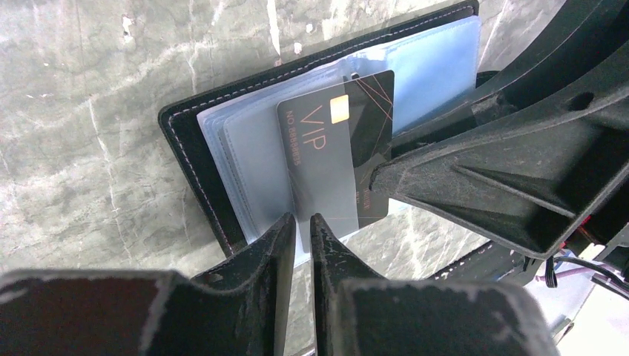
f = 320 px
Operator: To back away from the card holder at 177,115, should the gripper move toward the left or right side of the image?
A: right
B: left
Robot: A
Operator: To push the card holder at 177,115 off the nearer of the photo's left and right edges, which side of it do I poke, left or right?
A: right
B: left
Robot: A
